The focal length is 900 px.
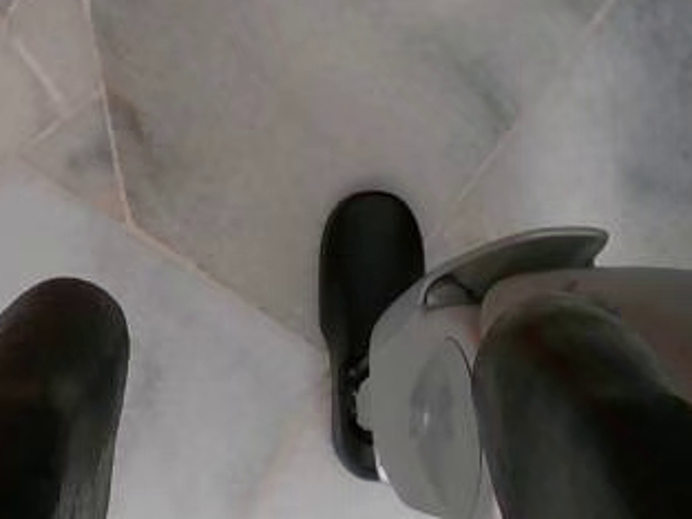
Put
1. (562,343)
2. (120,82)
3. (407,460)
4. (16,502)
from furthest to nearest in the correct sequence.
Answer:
(120,82), (407,460), (562,343), (16,502)

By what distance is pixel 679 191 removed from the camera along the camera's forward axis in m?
0.650

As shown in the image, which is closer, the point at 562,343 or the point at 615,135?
the point at 562,343

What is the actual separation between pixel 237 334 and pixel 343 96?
0.596 feet

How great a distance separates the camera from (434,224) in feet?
2.094

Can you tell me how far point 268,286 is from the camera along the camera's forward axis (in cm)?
63.2

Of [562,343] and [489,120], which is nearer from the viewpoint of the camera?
[562,343]

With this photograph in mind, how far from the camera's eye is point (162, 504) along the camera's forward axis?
637 mm

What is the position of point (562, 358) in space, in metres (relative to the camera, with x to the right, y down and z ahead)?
(0.021, 0.010, 0.090)

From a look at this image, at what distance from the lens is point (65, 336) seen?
0.289ft

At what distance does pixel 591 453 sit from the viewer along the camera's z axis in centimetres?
7.7

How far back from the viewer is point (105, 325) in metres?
0.097

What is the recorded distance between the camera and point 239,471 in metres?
0.639

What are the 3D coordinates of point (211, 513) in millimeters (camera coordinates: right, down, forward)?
(-99, 186, 640)

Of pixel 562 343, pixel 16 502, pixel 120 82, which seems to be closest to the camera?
pixel 16 502

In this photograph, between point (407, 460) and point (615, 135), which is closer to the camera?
point (407, 460)

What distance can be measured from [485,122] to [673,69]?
131 millimetres

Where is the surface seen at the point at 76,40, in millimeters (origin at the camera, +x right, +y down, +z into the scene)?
(-187, -151, 609)

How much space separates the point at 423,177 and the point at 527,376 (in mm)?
547

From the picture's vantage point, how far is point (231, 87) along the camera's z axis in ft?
2.035

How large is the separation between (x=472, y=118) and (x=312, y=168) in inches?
4.49

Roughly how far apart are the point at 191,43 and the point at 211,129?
0.060 m

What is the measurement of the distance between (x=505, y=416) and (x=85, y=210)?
560 millimetres
